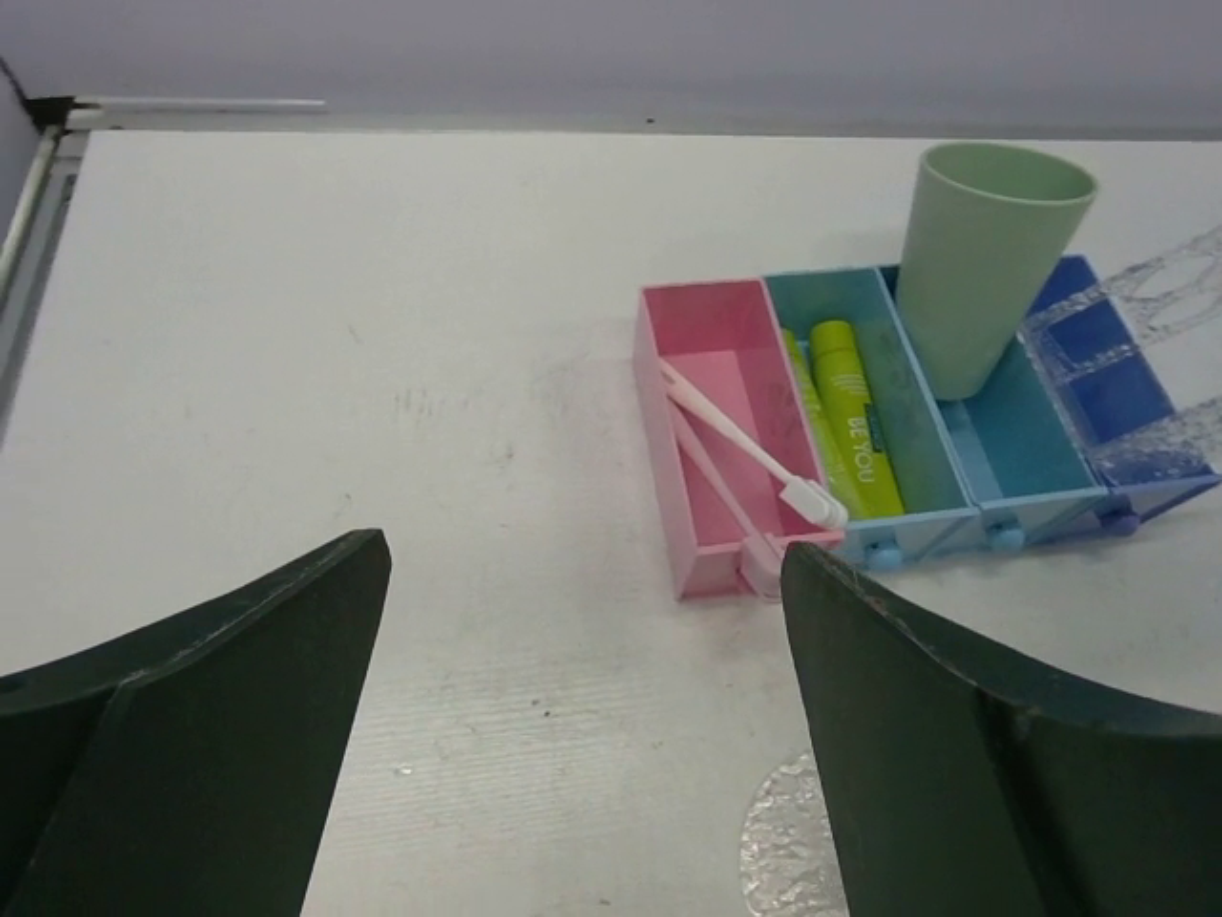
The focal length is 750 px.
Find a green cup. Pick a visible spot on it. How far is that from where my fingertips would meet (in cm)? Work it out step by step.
Where the fingertips would meet: at (581, 553), depth ≈ 14.9 cm
Green cup: at (999, 211), depth ≈ 35.9 cm
Ahead = object depth - fingertip depth = 35.9 - 14.9 = 21.0 cm
Right of the fingertips ≈ 19.4 cm
Down from the fingertips ≈ -14.1 cm
Distance = √(ahead² + right² + down²) = √(21.0² + 19.4² + (-14.1)²) = 31.9 cm
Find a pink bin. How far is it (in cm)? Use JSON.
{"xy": [715, 329], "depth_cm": 47.2}
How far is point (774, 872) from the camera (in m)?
0.360
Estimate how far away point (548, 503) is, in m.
0.439
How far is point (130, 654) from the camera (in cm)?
8.5
